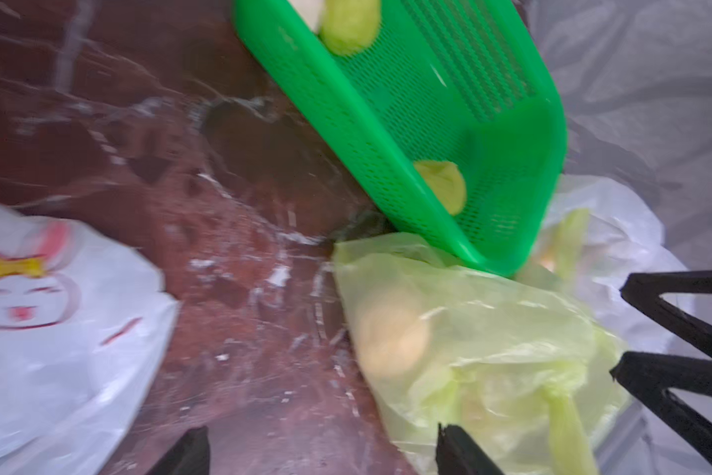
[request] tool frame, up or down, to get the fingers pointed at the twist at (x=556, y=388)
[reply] The gripper should go down.
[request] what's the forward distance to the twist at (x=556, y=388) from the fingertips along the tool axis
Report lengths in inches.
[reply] 5.2 inches in the pointing direction.
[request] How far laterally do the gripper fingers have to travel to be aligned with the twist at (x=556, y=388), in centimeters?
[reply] 18.6 centimeters to the right.
